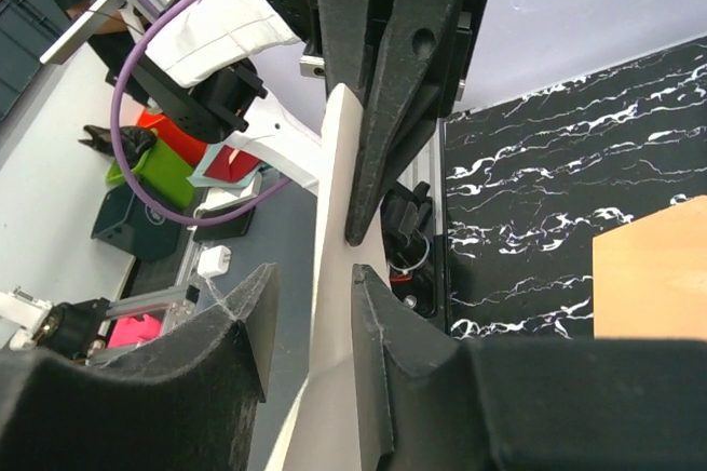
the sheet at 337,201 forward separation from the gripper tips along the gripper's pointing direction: 2.8 cm
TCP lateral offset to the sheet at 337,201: 0.8 cm to the right
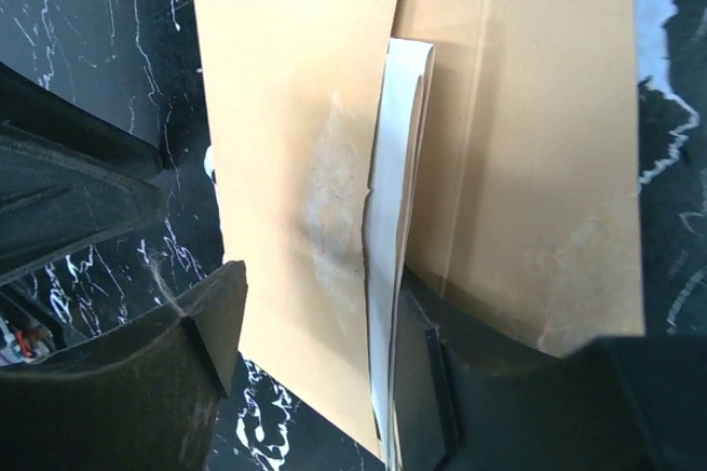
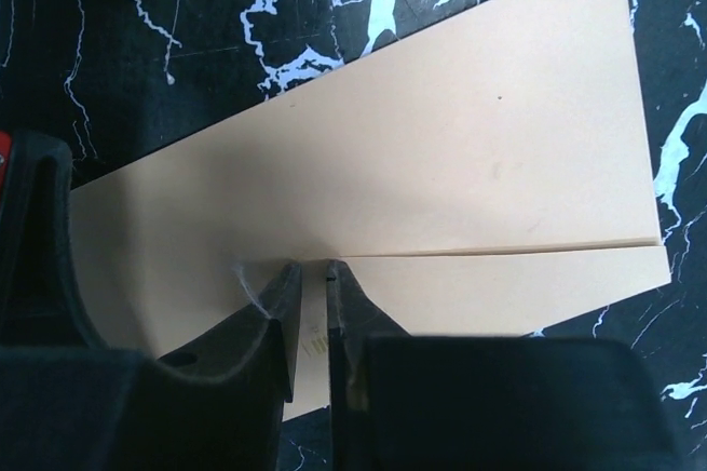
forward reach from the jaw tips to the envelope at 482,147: 2.1 cm
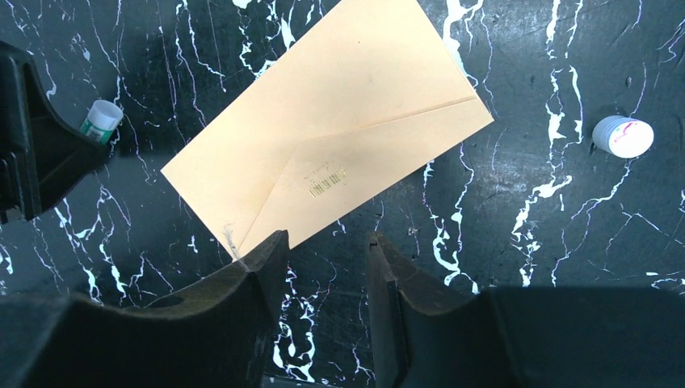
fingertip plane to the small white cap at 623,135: 5.6 cm
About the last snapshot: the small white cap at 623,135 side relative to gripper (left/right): Right
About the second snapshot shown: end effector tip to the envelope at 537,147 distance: 7.5 cm
